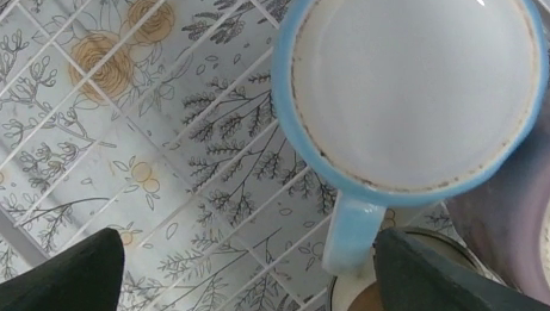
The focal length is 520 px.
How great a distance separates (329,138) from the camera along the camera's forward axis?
0.16 meters

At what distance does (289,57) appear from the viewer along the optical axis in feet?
0.51

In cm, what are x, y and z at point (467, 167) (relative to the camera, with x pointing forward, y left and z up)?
(15.7, -5.7, -0.4)

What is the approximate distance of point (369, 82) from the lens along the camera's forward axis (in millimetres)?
156

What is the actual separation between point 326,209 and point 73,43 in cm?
17.5

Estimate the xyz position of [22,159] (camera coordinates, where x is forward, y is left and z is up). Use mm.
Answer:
(307, 154, -2)

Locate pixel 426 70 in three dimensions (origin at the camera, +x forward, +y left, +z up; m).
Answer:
(0.154, -0.044, 0.025)

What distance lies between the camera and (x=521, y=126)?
15.5 centimetres

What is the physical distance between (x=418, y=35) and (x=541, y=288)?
8.7 cm

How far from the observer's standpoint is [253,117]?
294 mm

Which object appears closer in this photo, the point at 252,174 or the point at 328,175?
the point at 328,175

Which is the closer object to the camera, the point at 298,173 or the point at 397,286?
the point at 397,286

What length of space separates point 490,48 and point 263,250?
18.6cm

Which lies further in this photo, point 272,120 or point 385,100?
point 272,120

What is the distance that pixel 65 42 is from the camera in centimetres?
29.7

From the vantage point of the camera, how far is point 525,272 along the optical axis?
0.16 meters

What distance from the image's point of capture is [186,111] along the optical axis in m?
0.30

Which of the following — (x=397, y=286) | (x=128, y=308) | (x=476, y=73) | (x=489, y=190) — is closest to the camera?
(x=397, y=286)

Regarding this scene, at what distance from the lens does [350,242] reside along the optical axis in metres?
0.18

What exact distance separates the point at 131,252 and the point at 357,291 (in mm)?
155

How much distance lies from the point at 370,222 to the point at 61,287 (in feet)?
0.34

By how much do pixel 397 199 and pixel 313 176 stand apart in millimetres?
136

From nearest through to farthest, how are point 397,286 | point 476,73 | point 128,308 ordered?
1. point 397,286
2. point 476,73
3. point 128,308
